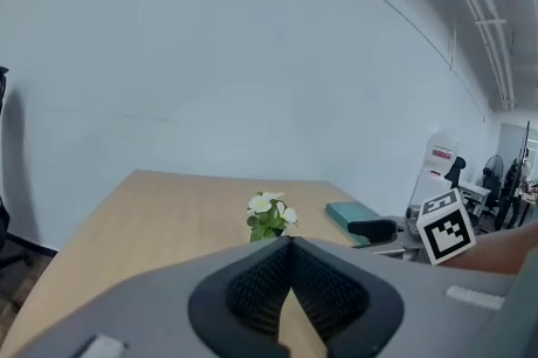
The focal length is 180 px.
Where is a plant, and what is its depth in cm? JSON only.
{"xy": [269, 217], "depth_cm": 33.3}
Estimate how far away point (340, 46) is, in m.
0.90
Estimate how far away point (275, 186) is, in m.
0.82
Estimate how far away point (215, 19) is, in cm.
63.6
